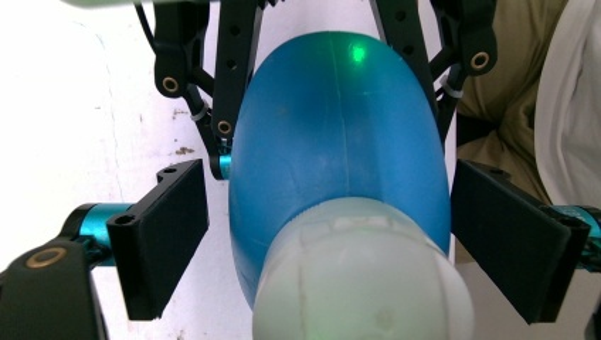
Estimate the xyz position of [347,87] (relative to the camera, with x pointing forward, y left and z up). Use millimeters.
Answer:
(81, -13, 22)

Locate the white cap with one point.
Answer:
[362, 276]

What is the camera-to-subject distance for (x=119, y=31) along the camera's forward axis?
0.864 ft

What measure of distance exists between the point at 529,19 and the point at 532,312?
43.0cm

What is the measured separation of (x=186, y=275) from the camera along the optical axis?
0.936 ft

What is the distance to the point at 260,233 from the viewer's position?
3.17 inches

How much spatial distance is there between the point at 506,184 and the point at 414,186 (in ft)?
0.085

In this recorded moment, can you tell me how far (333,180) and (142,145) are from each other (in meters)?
0.247

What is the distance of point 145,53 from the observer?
0.868 ft

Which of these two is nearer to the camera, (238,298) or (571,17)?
(238,298)

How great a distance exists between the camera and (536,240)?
6.9 cm

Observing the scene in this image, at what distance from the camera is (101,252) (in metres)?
0.073

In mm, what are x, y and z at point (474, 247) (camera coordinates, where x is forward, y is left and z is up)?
(92, -53, -24)

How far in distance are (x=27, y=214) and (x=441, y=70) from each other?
0.357 metres

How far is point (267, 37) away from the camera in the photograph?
26.2 centimetres

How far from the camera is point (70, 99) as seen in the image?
10.63 inches

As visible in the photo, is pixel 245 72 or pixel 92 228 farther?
pixel 245 72

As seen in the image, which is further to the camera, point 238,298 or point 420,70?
point 238,298
